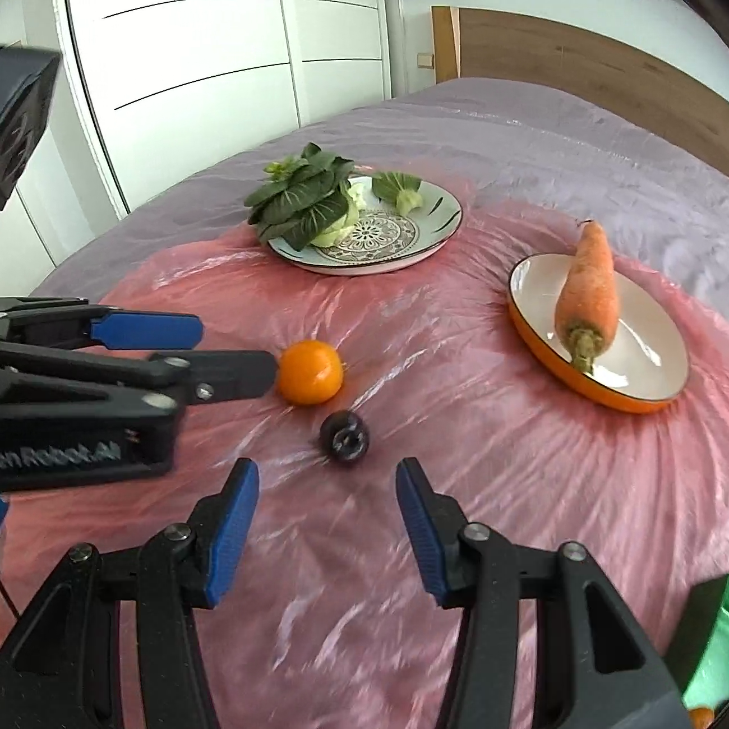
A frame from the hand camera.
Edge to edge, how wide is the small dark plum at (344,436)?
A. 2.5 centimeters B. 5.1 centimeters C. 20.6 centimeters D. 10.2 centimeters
A
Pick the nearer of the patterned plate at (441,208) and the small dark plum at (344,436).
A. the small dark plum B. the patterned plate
A
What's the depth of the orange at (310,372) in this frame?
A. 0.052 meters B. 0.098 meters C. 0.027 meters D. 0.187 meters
D
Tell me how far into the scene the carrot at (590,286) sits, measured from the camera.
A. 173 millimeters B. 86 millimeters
A
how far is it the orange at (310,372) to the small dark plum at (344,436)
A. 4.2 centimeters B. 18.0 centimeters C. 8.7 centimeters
A
